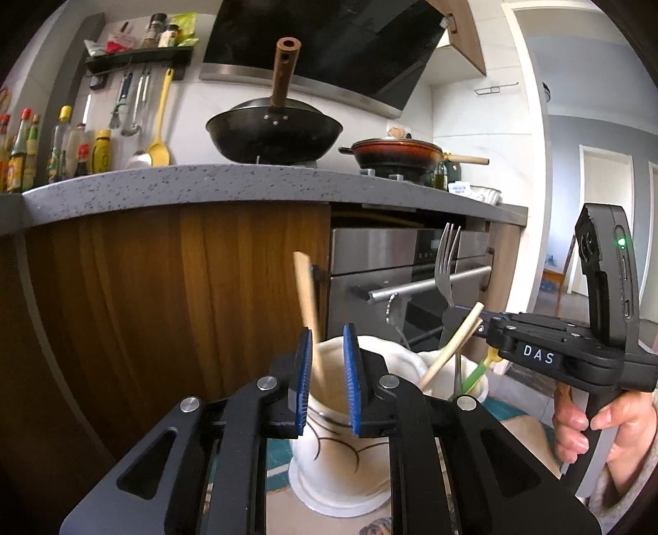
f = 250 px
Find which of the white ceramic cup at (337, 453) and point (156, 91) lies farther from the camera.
Point (156, 91) is further.
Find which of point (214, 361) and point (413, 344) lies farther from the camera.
Point (413, 344) is further.
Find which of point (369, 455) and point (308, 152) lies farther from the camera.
Point (308, 152) is further.
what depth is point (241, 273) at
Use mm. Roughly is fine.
It's roughly 323 mm from the lens.
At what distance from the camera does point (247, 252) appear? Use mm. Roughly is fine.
About 320 mm from the camera.
